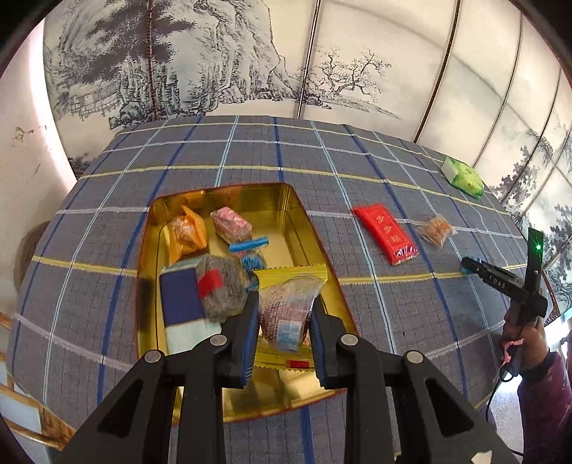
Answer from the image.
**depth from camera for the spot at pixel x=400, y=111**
around 25.1in

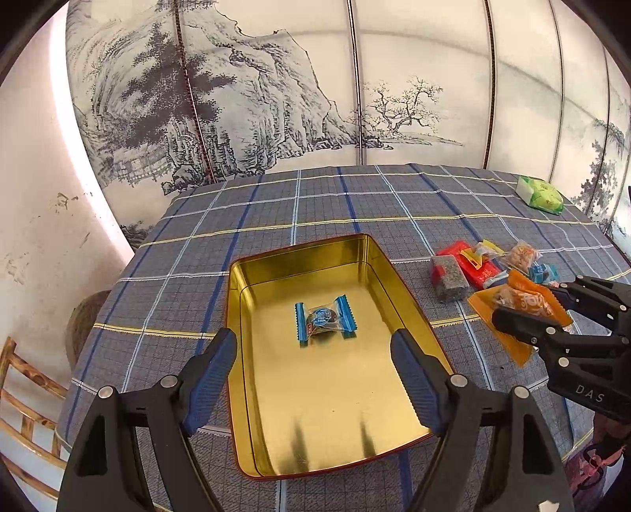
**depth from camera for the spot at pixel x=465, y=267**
around 11.3in

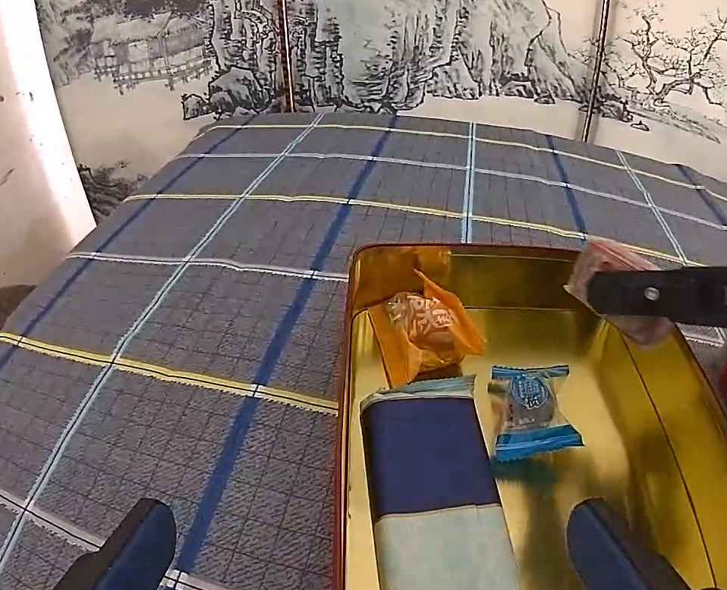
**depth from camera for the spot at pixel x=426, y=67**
around 26.8in

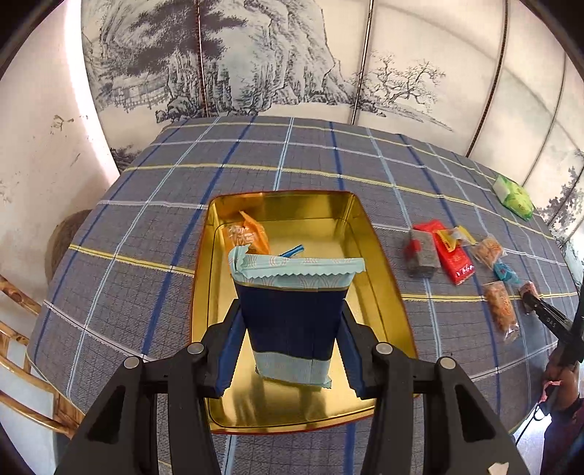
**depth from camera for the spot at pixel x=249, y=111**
around 24.9in

